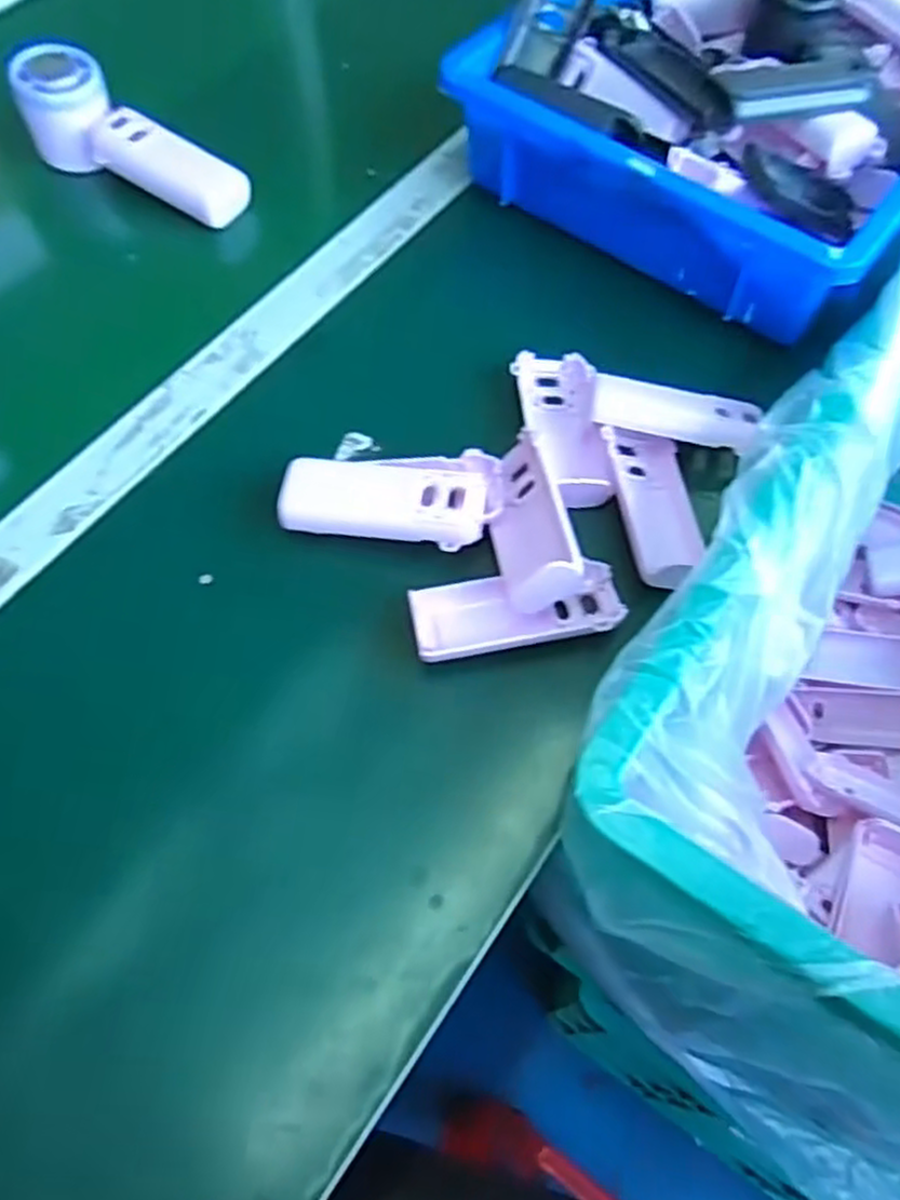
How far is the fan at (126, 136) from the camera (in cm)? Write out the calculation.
Edge pixels: (7, 64), (225, 230)
Real span ≈ 18.4 cm
Apparent span = √((225 - 7)² + (230 - 64)²) = 274 px
Focal length ≈ 810 px
Distance from the camera = focal length · real span / apparent span = 810 · 18.4 / 274 = 54.4 cm
